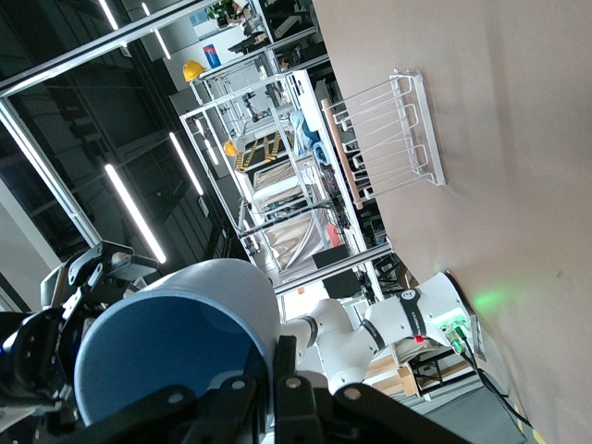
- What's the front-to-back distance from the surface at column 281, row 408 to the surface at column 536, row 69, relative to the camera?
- 11.3 inches
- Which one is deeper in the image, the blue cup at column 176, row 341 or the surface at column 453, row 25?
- the surface at column 453, row 25
